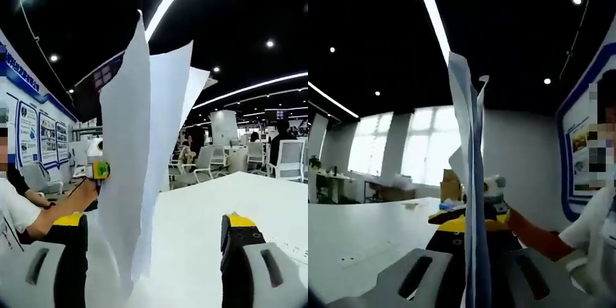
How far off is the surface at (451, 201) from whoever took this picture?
Its depth is about 1.3 meters.
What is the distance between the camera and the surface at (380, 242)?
Estimated at 0.4 meters.
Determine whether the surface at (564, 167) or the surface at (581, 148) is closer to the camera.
The nearer one is the surface at (581, 148).
